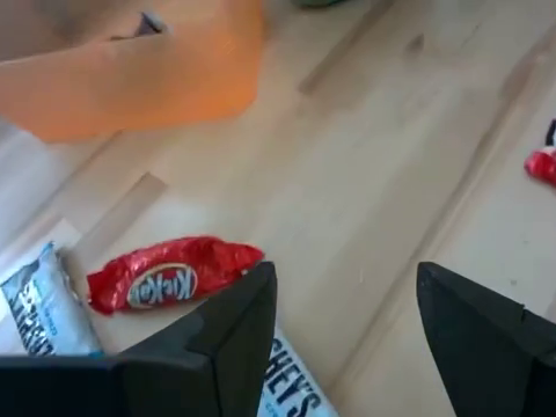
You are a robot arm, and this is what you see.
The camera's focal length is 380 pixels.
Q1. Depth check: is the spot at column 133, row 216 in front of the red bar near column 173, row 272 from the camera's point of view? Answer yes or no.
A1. No.

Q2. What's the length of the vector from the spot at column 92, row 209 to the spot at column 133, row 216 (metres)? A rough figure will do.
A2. 0.03 m.

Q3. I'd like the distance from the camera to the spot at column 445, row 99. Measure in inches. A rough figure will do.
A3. 8 in.

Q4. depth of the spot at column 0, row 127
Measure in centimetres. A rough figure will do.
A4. 31 cm.

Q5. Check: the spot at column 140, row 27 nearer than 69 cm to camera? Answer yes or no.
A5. Yes.

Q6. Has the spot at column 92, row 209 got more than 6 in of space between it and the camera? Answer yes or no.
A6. Yes.

